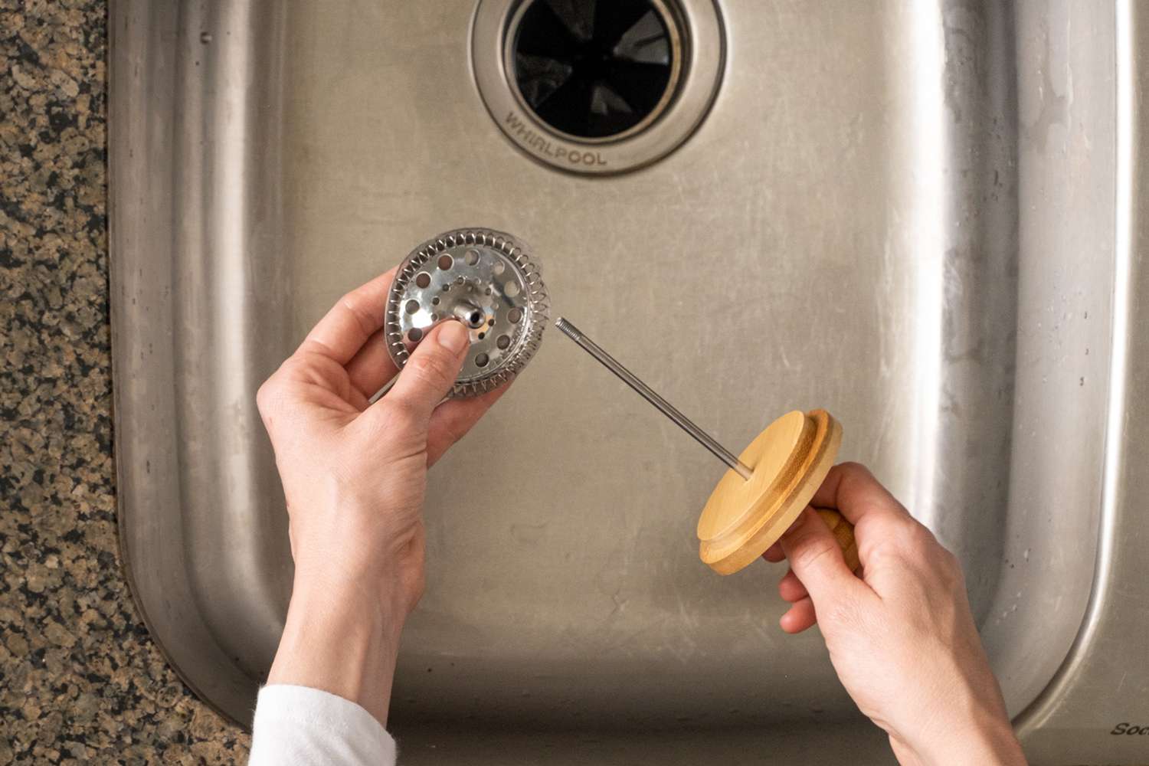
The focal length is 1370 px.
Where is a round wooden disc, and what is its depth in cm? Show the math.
Position in the image: (767, 489)
Opposite edges: (707, 564), (829, 414)
Size in pixels = √((829 - 707)² + (564 - 414)²) = 193 px
Real size ≈ 9.8 cm
Depth = focal length × real size / size in pixels = 1370 × 9.8 / 193 = 69.6 cm
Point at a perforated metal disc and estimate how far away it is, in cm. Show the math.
Position in the image: (473, 300)
Opposite edges: (397, 271), (541, 335)
Size in pixels = √((541 - 397)² + (335 - 271)²) = 158 px
Real size ≈ 8.9 cm
Depth = focal length × real size / size in pixels = 1370 × 8.9 / 158 = 77.2 cm
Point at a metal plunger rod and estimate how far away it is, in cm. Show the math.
Position in the image: (654, 397)
Opposite edges: (558, 322), (748, 476)
Size in pixels = √((748 - 558)² + (476 - 322)²) = 245 px
Real size ≈ 13.8 cm
Depth = focal length × real size / size in pixels = 1370 × 13.8 / 245 = 77.2 cm
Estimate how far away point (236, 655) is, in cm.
88.3
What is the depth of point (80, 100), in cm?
79.0
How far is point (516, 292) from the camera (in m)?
0.77
